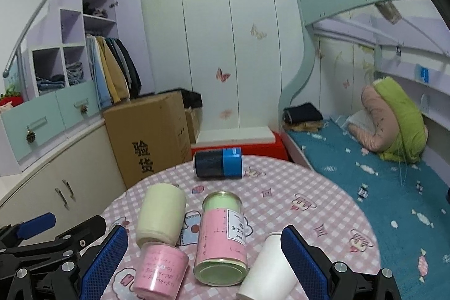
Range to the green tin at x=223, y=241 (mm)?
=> The camera is separated from the green tin at x=223, y=241 by 219 millimeters.
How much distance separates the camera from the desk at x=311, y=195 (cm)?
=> The distance from the camera to the desk at x=311, y=195 is 35.5 centimeters.
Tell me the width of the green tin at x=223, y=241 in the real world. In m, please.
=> The real width of the green tin at x=223, y=241 is roughly 0.063 meters.
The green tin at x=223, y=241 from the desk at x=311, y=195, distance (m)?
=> The segment joining the green tin at x=223, y=241 and the desk at x=311, y=195 has a length of 0.248 meters.
